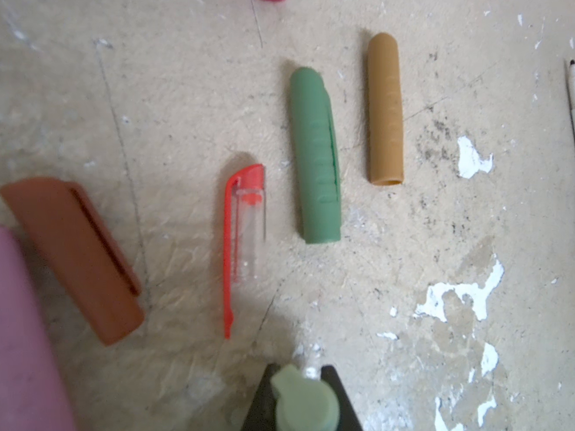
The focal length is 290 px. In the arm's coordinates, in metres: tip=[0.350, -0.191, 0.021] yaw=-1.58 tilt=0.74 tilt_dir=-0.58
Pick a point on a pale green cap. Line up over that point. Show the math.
Pale green cap: pixel (306, 417)
Going straight down, the gripper lands at: (291, 376)
Error right in the image ≈ -0.013 m, ignoring height (the point only appears right of the landing spot because of the viewpoint)
Error up in the image ≈ 0.004 m
Image right, in the arm's axes = (cos(yaw), sin(yaw)) = (cos(-1.58), sin(-1.58)) = (-0.009, -1.000)
Image up, in the arm's axes = (-sin(yaw), cos(yaw)) = (1.000, -0.009)
Move = error right * image right + error up * image up = -0.013 * (-0.009, -1.000) + 0.004 * (1.000, -0.009) = (0.004, 0.013) m
New position = tip + move = (0.350, -0.191) + (0.004, 0.013) = (0.354, -0.178) m
Distance to move = sqrt(0.004^2 + 0.013^2) = 0.014 m
Lined up already (within 0.02 m)? 0.014 < 0.02, so yes
